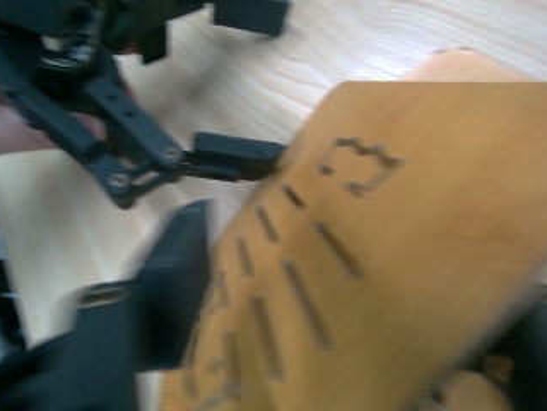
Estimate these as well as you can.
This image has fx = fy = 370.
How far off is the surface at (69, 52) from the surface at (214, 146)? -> 2.7 inches
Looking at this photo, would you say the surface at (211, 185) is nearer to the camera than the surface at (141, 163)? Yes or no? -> No
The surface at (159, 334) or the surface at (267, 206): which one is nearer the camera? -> The surface at (159, 334)
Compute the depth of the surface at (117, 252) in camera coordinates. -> 9.1 inches
